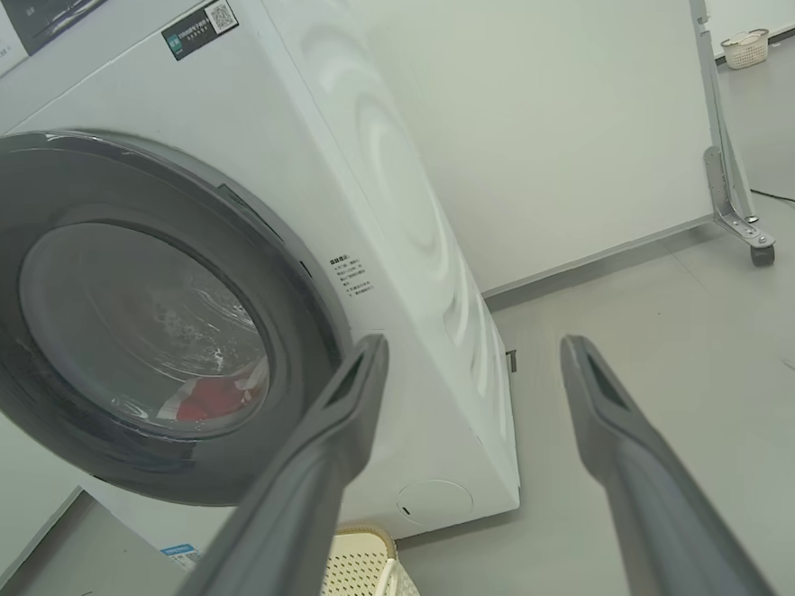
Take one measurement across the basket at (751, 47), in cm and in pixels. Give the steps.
Real size ≈ 20.5 cm
Edge pixels: (725, 55), (767, 43)
Apparent size = √((767 − 725)² + (55 − 43)²) = 44 px
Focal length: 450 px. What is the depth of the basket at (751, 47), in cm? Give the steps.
Distance from the camera = focal length × real size ÷ apparent size = 450 × 20.5 ÷ 44 = 209.7 cm
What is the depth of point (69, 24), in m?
0.35
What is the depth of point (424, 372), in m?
0.52
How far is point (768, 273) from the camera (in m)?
0.89
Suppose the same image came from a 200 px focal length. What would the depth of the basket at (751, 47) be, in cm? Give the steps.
Distance from the camera = focal length × real size ÷ apparent size = 200 × 20.5 ÷ 44 = 93.2 cm
